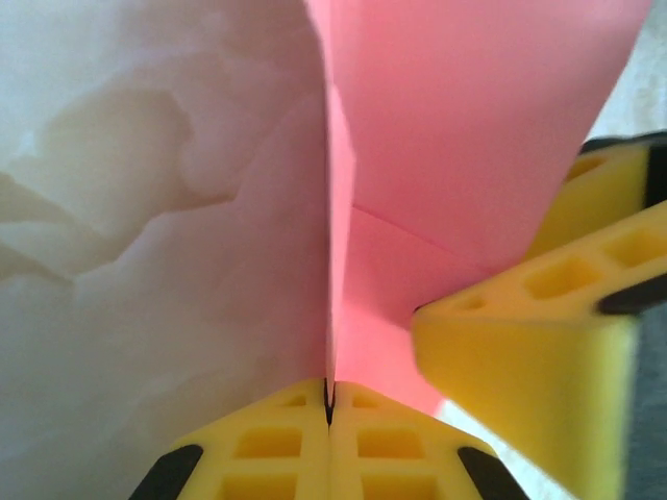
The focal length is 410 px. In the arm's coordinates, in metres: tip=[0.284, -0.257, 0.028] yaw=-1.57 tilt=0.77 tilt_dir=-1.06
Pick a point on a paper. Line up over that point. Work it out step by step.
Paper: at (469, 136)
Where the gripper would land: (293, 382)
Error right in the picture ≈ 0.032 m
Error up in the picture ≈ 0.062 m
Picture right, in the arm's axes = (cos(yaw), sin(yaw)) = (cos(-1.57), sin(-1.57)) = (0.001, -1.000)
Picture up, in the arm's axes = (-sin(yaw), cos(yaw)) = (1.000, 0.001)
Move = error right × picture right + error up × picture up = 0.032 × (0.001, -1.000) + 0.062 × (1.000, 0.001) = (0.062, -0.032) m
Goal = tip + move = (0.284, -0.257) + (0.062, -0.032) = (0.346, -0.289) m
Distance to move = √(0.062² + (-0.032)²) = 0.070 m
Lined up before moving (within 0.02 m)? 0.070 ≥ 0.02, so no
